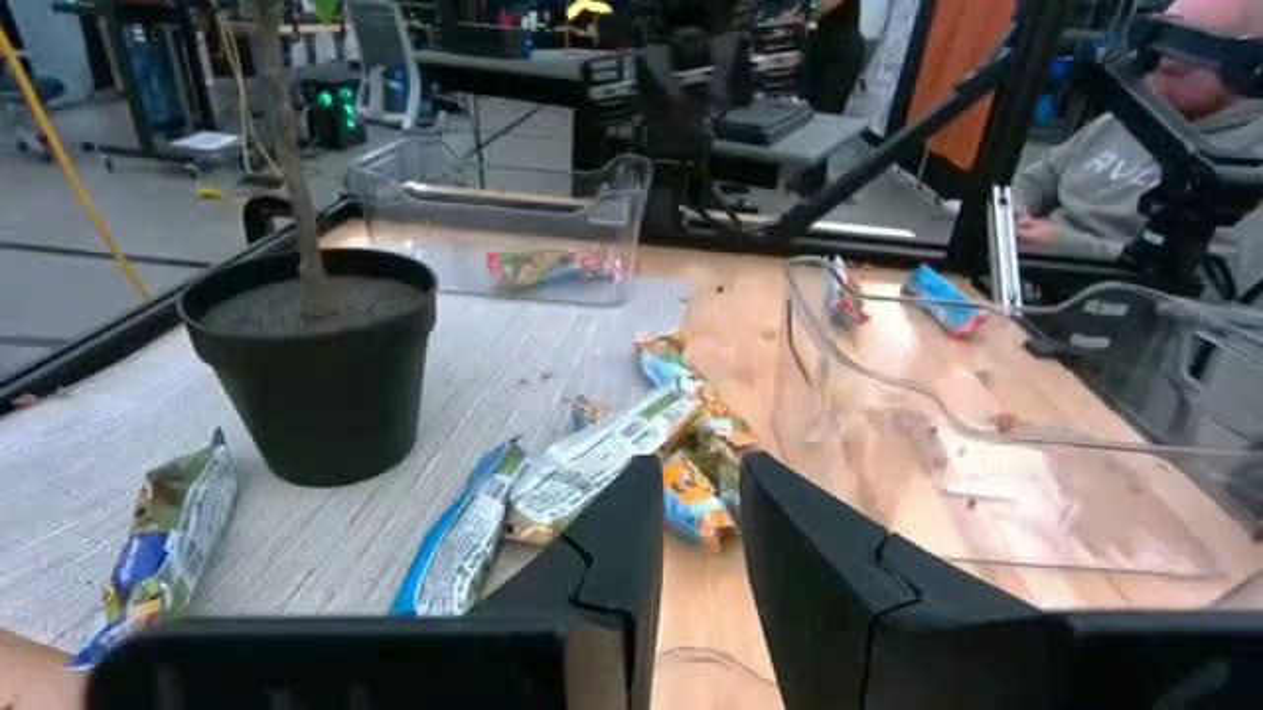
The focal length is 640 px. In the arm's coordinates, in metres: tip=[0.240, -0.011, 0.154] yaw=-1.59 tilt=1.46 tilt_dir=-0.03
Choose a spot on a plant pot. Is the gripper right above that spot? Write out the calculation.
Plant pot: pixel (312, 375)
Spot straight below the gripper: below the picture
Offset right in the picture ≈ -0.152 m
Offset up in the picture ≈ 0.170 m
Picture right, in the arm's axes = (cos(yaw), sin(yaw)) = (cos(-1.59), sin(-1.59)) = (-0.019, -1.000)
Picture up, in the arm's axes = (-sin(yaw), cos(yaw)) = (1.000, -0.019)
Move = offset right * picture right + offset up * picture up = -0.152 * (-0.019, -1.000) + 0.170 * (1.000, -0.019) = (0.173, 0.149) m
Goal = tip + move = (0.240, -0.011) + (0.173, 0.149) = (0.413, 0.138) m
Distance to move = sqrt(0.173^2 + 0.149^2) = 0.228 m
Lined up (within 0.02 m)? 0.228 >= 0.02, so no
